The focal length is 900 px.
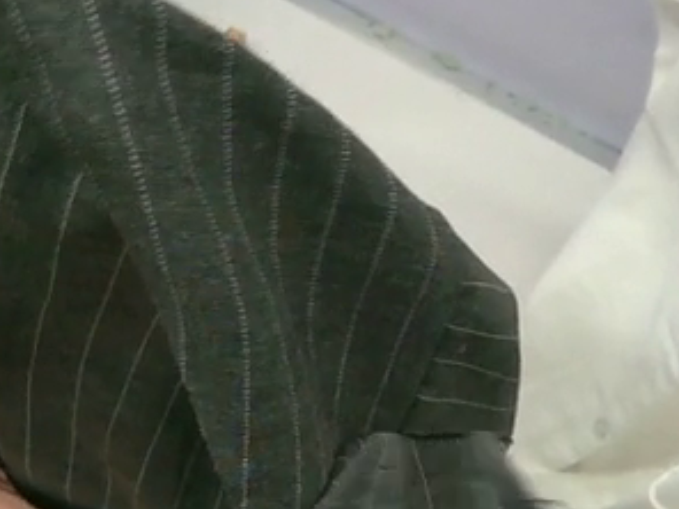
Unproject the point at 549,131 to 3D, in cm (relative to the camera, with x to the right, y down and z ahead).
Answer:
(16.7, -9.6, 71.2)

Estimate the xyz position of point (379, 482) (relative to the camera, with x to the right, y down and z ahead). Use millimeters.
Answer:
(5, 30, 116)

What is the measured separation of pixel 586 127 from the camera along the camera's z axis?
0.714 m

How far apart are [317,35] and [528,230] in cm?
23.6

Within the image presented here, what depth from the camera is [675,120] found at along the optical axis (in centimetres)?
46.8

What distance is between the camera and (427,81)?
0.728m

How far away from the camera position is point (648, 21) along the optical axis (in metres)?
0.628

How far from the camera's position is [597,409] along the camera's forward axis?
0.500 meters

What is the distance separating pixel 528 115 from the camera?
2.364ft

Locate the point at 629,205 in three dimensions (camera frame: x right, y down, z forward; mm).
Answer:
(162, -28, 494)

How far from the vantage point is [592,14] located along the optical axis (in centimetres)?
65.1

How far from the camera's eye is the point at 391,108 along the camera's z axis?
27.98 inches

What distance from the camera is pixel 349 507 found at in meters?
0.106
